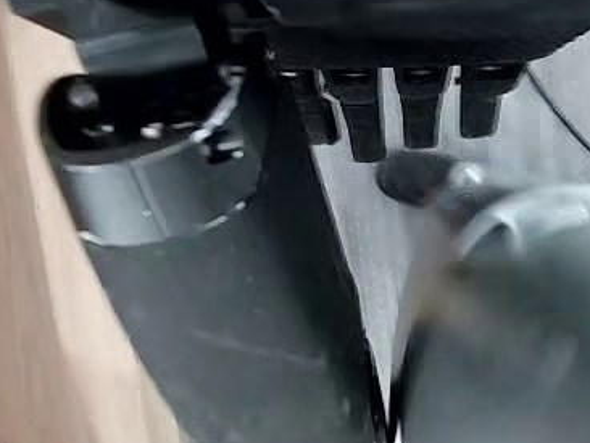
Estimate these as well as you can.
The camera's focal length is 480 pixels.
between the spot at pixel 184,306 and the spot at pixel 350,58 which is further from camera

The spot at pixel 184,306.

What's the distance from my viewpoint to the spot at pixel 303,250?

67 millimeters.

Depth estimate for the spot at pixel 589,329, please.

120 millimeters.

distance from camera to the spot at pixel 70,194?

108 millimeters.

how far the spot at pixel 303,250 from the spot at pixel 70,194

63 millimeters.

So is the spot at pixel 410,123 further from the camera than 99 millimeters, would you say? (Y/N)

Y.

